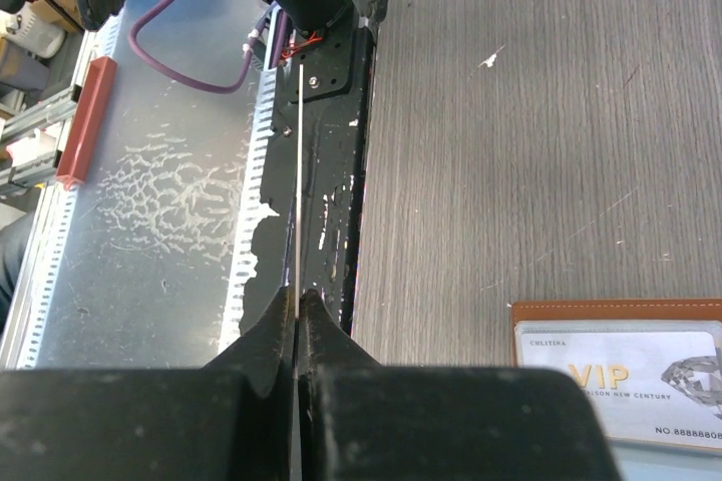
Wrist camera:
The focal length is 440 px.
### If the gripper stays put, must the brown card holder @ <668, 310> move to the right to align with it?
No.

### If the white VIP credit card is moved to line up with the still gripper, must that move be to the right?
No.

